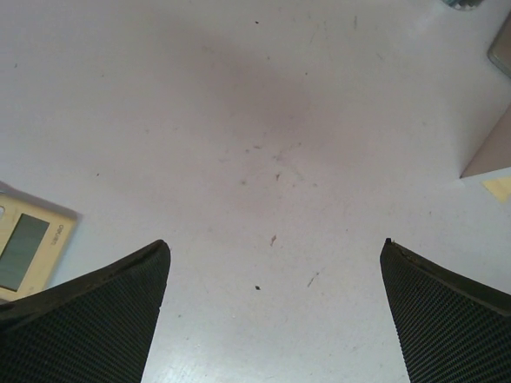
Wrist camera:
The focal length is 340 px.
1. What distance is the beige calculator at column 26, row 247 from the camera at in m?
0.277 metres.
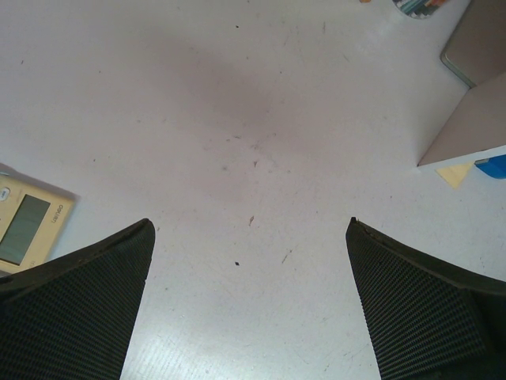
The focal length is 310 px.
2. What distance is the yellow block at column 452, row 176 from the camera at in m?
0.403 metres.
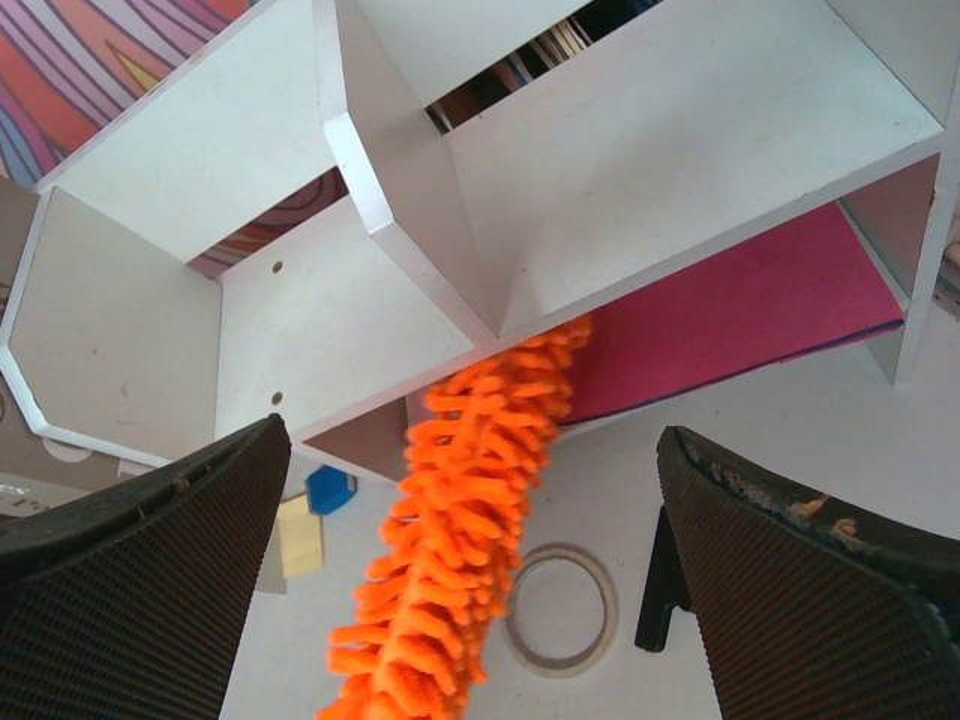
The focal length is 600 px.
3. What distance is the magenta sheet at column 750, row 315 from the camera at in m?
0.333 metres.
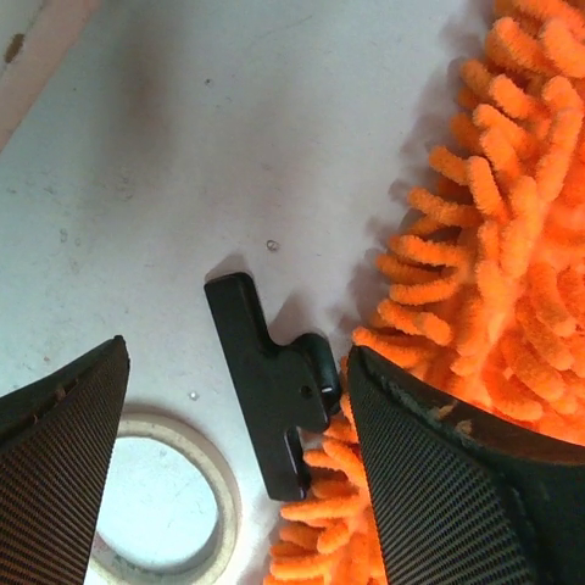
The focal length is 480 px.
4. What distance is the black clip at column 268, row 378 from the camera at in m?
0.196 metres.
